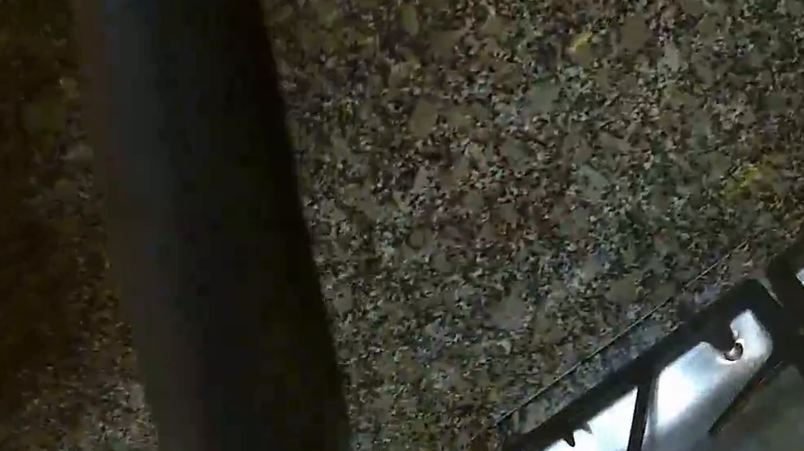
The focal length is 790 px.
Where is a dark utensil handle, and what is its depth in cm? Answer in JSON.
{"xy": [216, 279], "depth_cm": 8.1}
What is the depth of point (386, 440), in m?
0.644
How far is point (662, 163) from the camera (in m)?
0.524
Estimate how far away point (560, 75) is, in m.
0.498
